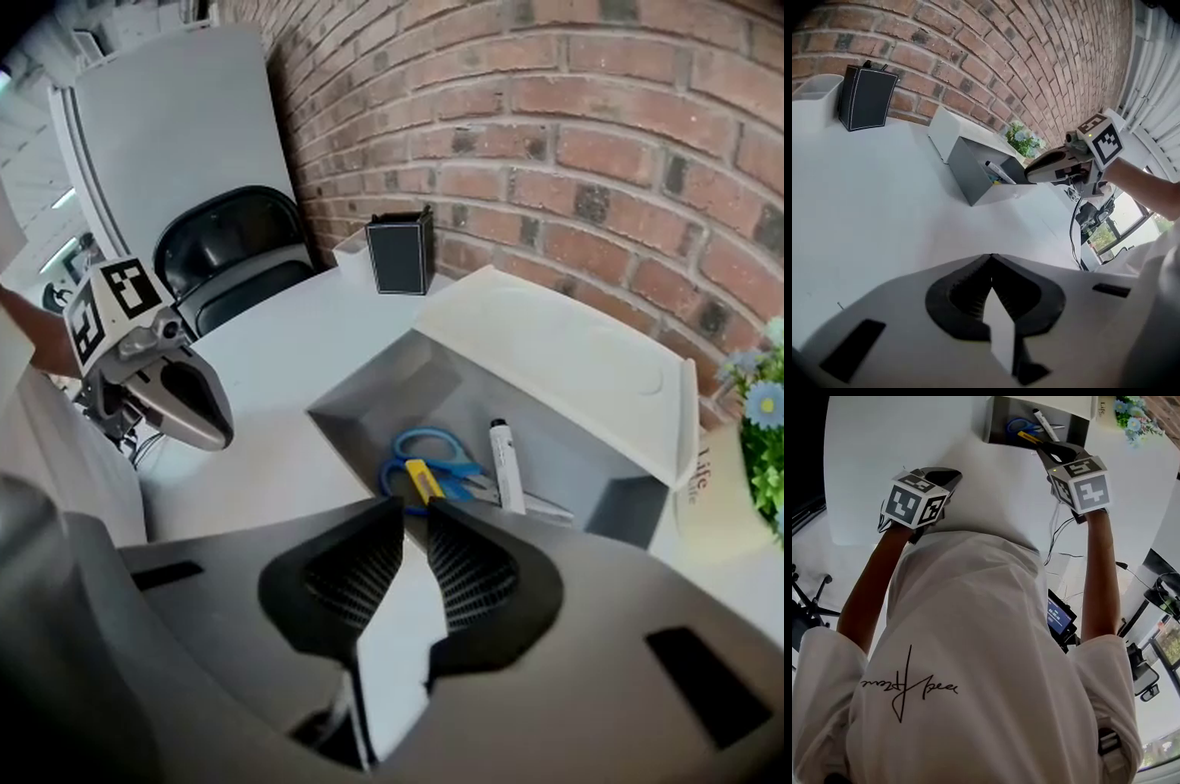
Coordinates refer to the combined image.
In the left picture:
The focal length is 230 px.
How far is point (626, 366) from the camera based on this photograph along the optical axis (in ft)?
0.429

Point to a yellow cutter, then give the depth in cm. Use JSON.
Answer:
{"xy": [423, 483], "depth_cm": 16.5}

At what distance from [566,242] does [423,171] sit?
267 mm

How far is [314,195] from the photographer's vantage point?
59.9 centimetres

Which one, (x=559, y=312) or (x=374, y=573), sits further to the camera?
(x=559, y=312)

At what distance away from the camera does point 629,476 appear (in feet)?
0.388

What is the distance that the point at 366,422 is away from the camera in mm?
220

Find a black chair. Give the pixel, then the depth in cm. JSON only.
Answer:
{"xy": [236, 247], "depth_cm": 51.2}

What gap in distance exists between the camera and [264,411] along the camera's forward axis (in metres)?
0.265

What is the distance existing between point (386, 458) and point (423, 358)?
0.106 meters

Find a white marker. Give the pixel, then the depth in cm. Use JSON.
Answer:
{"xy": [505, 462], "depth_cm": 15.2}

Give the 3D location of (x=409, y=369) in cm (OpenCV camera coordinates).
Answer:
(1.7, -2.2, 22.8)

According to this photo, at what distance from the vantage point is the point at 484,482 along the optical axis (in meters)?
0.166

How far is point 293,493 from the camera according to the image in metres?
0.198

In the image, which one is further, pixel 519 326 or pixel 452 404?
pixel 452 404

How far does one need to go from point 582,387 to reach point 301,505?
0.244m

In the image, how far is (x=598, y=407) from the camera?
4.70 inches

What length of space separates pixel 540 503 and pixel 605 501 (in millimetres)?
58

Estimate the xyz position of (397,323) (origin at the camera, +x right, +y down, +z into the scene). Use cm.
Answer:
(0.7, -9.9, 32.6)

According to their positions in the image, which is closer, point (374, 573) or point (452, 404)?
point (374, 573)
